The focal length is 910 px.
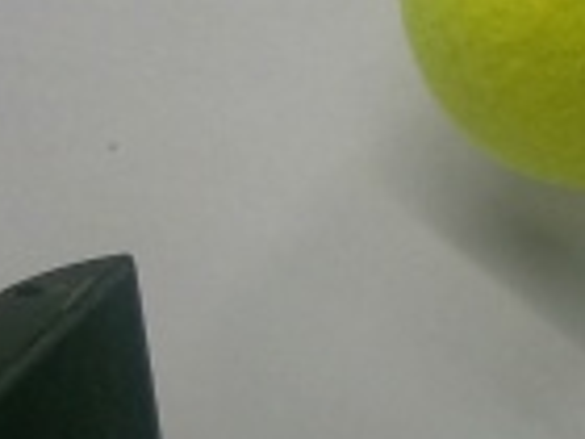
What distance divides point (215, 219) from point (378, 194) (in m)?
0.04

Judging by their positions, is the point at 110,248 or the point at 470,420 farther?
the point at 110,248

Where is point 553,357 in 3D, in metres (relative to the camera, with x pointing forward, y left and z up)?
(0.144, -0.043, -0.023)

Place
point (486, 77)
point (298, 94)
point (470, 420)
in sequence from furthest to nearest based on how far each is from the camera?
point (298, 94) → point (470, 420) → point (486, 77)

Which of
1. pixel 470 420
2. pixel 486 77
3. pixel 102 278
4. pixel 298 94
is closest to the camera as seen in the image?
pixel 102 278

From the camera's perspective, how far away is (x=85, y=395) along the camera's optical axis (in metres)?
0.09

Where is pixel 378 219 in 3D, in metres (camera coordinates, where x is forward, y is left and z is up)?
(0.174, -0.017, 0.000)

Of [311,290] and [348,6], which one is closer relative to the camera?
[311,290]

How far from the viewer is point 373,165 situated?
0.18 meters

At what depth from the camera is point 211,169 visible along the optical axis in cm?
20.1

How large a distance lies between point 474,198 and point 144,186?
0.251 ft

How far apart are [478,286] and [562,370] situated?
2.3 cm

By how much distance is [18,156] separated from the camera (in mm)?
232

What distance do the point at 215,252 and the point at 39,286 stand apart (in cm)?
9.6

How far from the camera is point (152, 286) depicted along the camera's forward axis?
0.19 metres

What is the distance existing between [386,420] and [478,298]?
0.087 ft

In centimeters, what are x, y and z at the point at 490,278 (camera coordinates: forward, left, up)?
(15.7, -3.5, -1.0)

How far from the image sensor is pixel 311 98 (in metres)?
0.20

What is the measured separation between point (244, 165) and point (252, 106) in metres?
0.01

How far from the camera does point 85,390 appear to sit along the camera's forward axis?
0.09 m

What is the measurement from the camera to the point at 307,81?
20.1 centimetres

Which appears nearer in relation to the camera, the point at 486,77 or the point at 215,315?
the point at 486,77

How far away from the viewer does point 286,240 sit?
0.598 feet
